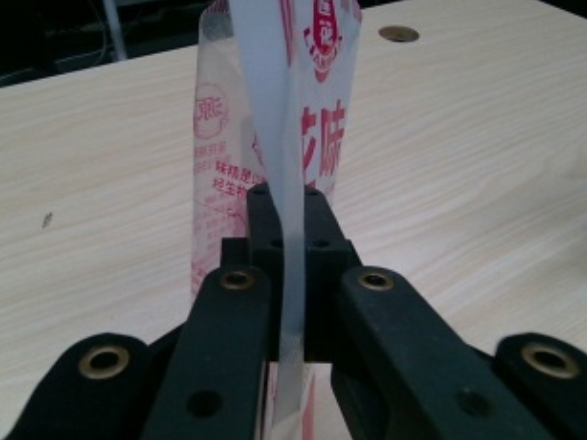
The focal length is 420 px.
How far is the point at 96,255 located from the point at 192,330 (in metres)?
0.243

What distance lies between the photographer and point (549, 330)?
262 millimetres

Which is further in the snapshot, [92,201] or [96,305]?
[92,201]

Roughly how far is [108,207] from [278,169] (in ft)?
0.847

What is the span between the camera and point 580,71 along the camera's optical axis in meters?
0.484

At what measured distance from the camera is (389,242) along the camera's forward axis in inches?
11.79

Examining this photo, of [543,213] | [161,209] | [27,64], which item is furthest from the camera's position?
[27,64]

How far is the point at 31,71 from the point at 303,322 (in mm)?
1747

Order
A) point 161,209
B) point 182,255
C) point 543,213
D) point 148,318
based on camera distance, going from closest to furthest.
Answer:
point 148,318 → point 182,255 → point 161,209 → point 543,213

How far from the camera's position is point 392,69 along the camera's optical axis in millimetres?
469

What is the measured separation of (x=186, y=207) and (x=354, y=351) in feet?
0.834

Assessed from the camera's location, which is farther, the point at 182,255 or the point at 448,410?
the point at 182,255

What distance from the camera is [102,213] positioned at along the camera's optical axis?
0.299 metres

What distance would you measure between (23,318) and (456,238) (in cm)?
29.1

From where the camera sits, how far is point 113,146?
352 mm

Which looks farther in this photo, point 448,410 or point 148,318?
point 148,318

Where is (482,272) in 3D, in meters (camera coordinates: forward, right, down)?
(0.287, 0.125, 0.035)

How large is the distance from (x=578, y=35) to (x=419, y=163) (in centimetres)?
36.3

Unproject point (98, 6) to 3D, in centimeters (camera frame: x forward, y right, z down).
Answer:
(152.3, -75.1, -82.3)

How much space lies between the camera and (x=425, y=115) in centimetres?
41.0

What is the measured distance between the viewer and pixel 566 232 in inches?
12.51

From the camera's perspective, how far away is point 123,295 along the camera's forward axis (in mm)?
255

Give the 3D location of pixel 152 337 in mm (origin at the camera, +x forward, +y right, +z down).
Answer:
(238, -83, 69)
